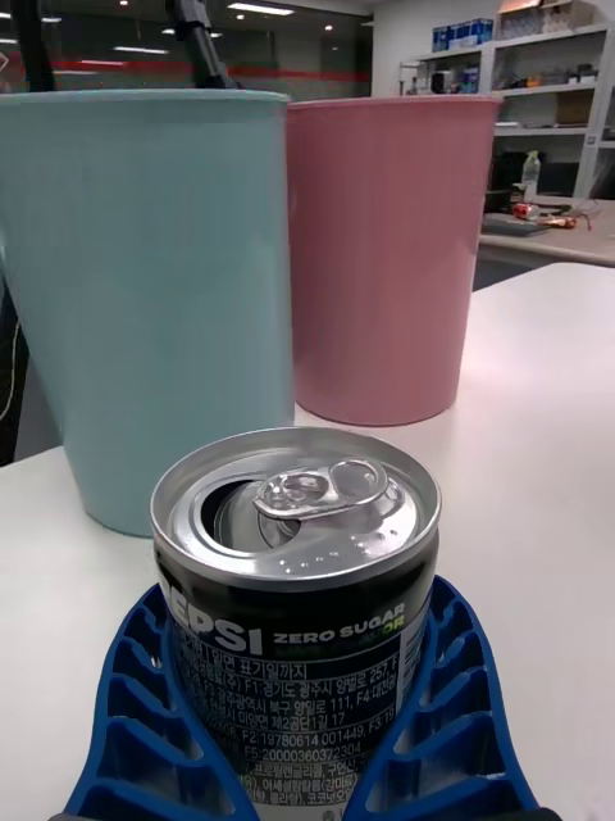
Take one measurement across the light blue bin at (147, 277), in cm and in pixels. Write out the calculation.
Actual span ~ 19.0 cm
Opposite edges: (141, 91), (150, 494)
Span in pixels = sqrt((150 - 141)**2 + (494 - 91)**2) = 403 px
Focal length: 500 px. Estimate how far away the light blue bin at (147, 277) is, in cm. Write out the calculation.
Depth = focal length * actual span / span in pixels = 500 * 19.0 / 403 = 23.6 cm
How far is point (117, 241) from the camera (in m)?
0.21
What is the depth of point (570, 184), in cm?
605.6
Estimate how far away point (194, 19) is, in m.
0.53
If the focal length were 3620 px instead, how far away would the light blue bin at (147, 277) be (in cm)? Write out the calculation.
Depth = focal length * actual span / span in pixels = 3620 * 19.0 / 403 = 170.7 cm
